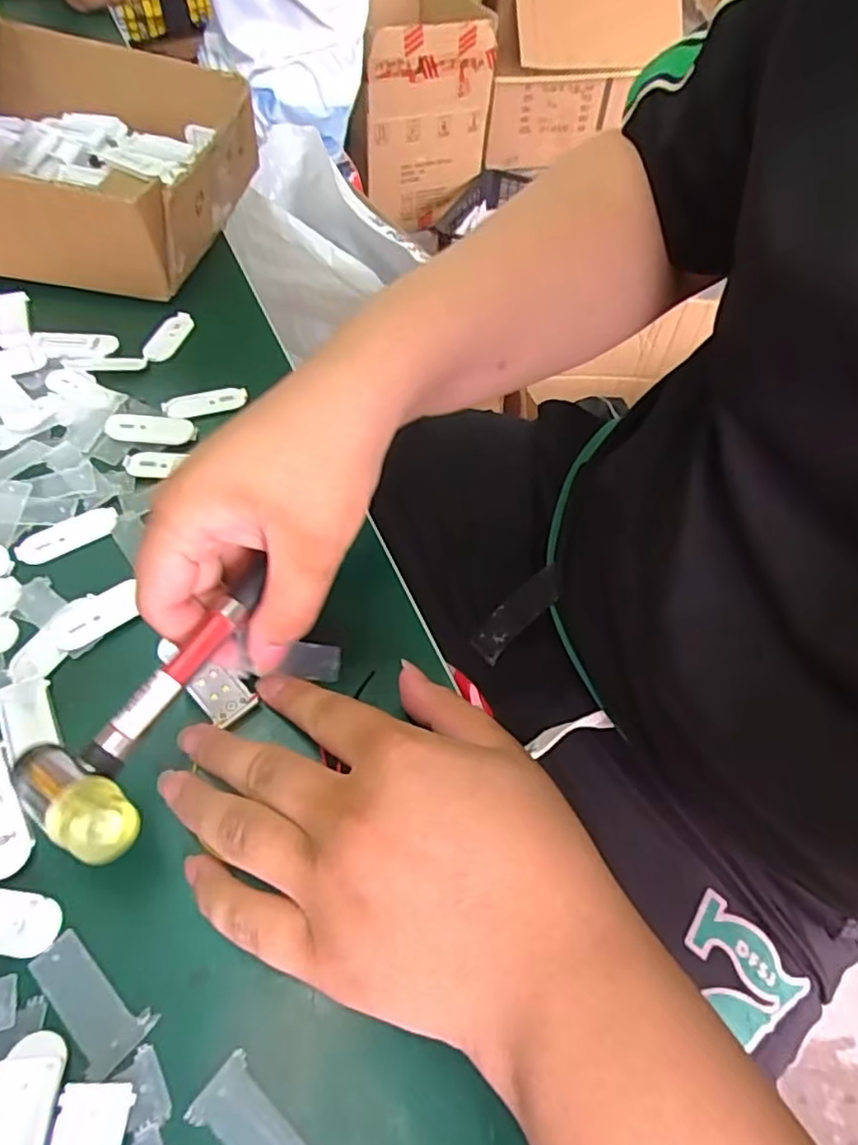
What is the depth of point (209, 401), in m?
0.40
